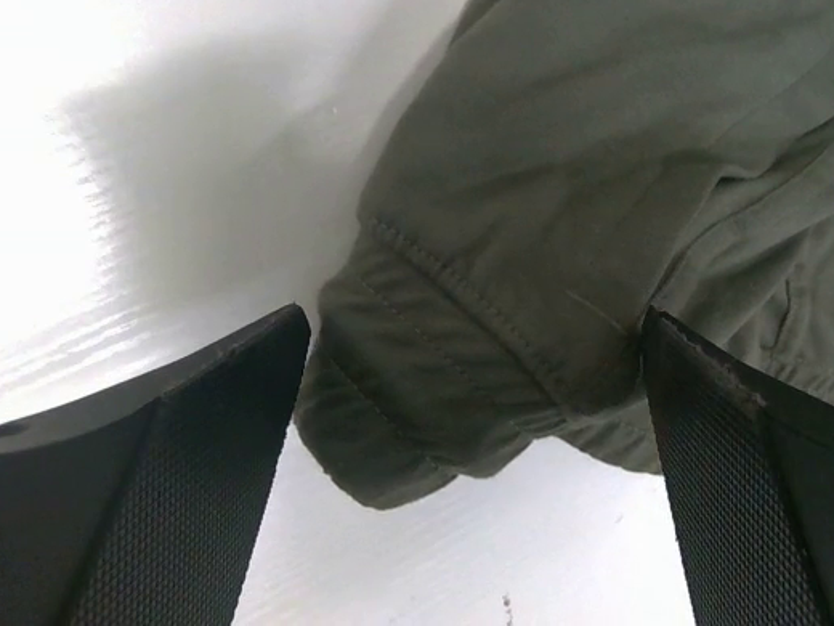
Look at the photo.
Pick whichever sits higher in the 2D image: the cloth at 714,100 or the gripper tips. The cloth at 714,100.
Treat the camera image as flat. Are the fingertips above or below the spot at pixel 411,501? Above.
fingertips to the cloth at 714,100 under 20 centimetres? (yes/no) Yes.
